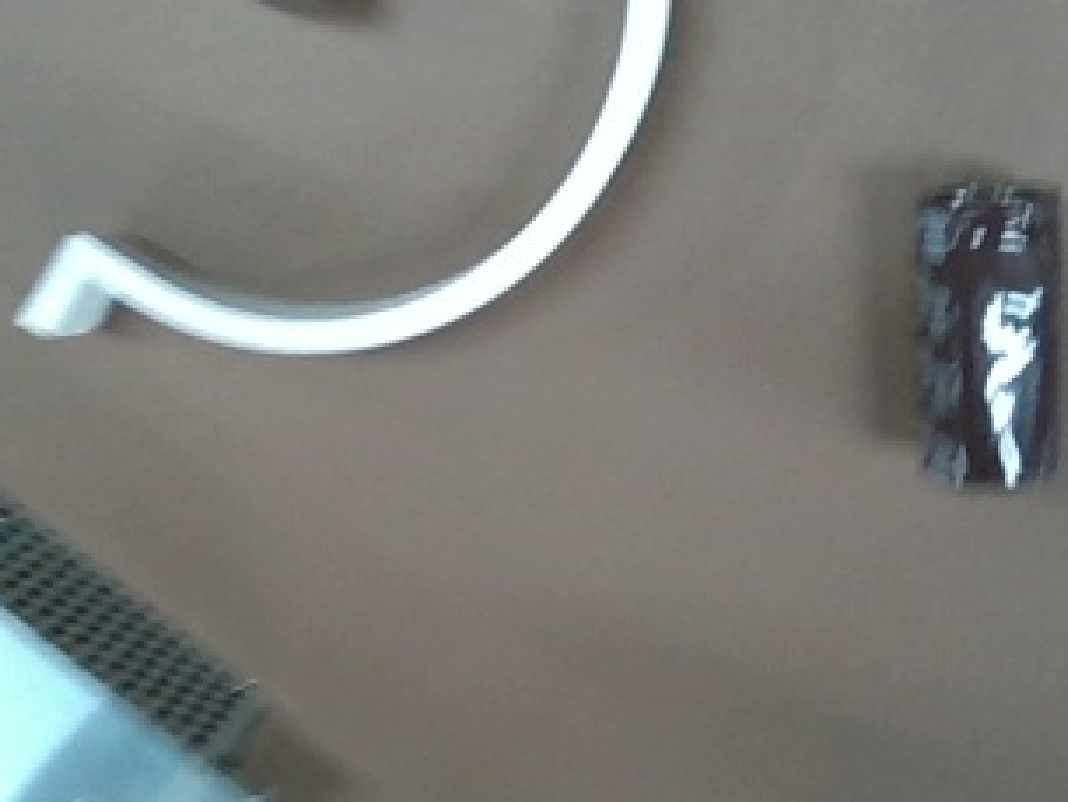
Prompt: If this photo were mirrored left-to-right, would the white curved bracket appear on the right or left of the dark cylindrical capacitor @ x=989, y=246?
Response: right

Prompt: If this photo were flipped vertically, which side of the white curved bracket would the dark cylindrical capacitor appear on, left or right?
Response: right

